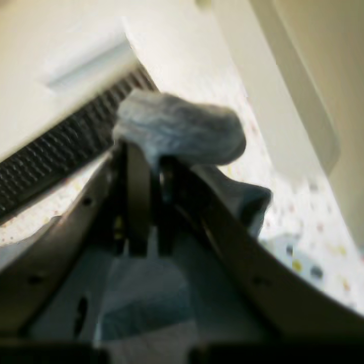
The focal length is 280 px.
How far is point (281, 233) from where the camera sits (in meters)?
0.405

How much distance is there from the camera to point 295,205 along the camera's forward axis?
0.413 m

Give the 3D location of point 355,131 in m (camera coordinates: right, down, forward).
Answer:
(0.223, -0.066, 0.390)

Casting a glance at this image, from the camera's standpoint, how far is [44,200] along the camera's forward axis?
53.6 centimetres

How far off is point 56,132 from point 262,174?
0.430m

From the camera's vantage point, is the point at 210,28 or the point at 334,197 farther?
the point at 210,28

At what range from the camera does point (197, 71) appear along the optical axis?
21.10 inches

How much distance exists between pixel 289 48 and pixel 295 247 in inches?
13.16

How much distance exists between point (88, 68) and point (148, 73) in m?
0.162

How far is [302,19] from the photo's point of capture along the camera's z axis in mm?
487

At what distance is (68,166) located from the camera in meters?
0.537

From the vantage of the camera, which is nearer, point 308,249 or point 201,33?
point 308,249

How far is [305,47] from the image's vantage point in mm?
483

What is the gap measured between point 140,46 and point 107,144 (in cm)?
24.1

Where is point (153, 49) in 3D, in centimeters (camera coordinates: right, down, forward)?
(-6.3, -28.2, 58.6)

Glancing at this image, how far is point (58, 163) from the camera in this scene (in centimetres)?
54.9
